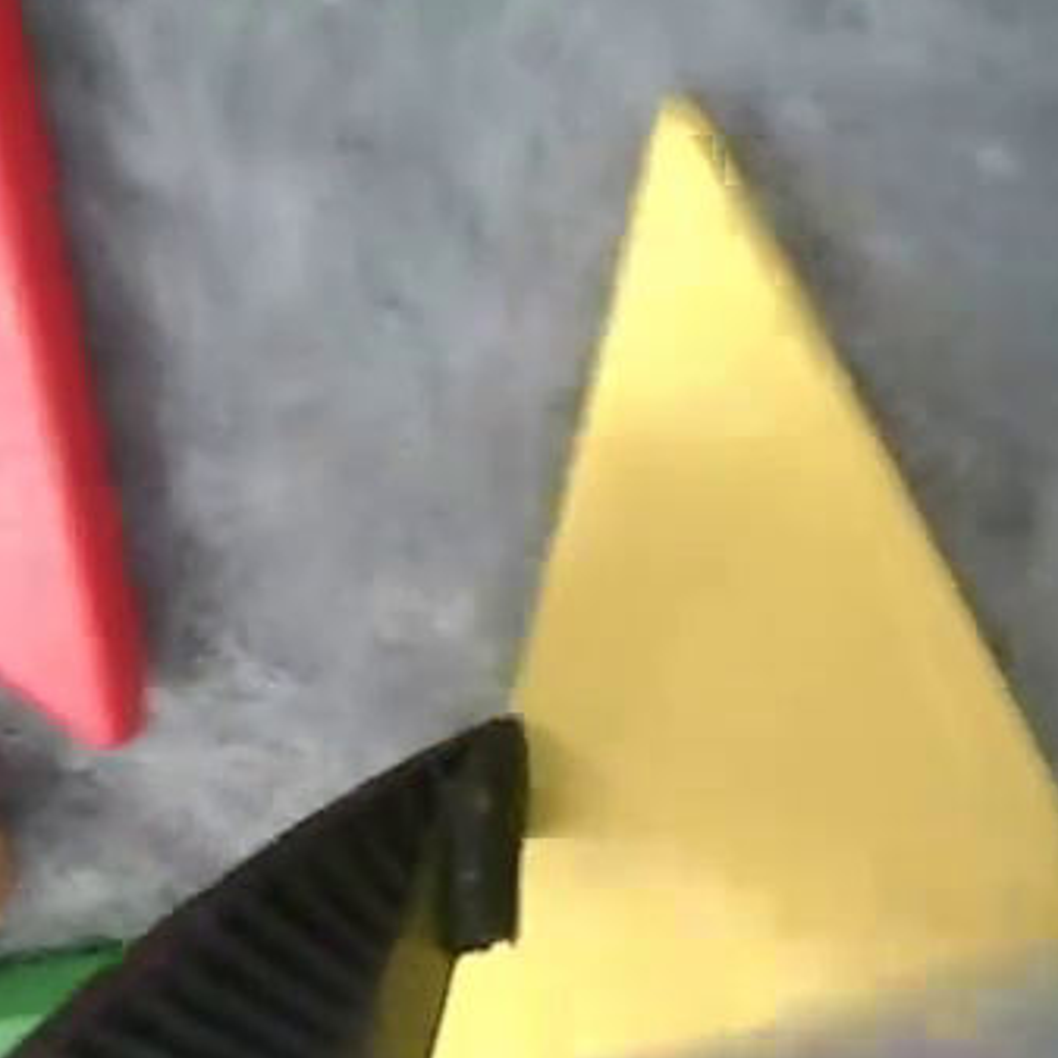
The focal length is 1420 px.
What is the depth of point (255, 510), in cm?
11.1
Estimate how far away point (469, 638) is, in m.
0.116
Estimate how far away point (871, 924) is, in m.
0.120
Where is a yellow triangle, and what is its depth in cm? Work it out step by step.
Position in the image: (802, 820)
Edge pixels: (538, 604), (1014, 709)
Apparent size = √((1014 - 538)² + (709 - 604)²) = 487 px
Physical size ≈ 3.8 cm
Depth = focal length × physical size / apparent size = 1420 × 3.8 / 487 = 11.1 cm
